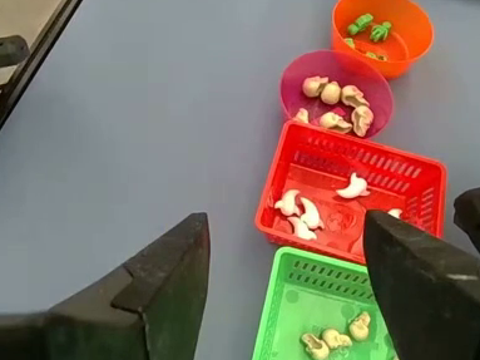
**Say which of the green basket located at [318, 295] and the pink bowl located at [327, 63] is closer to the gripper's fingertips.**
The green basket

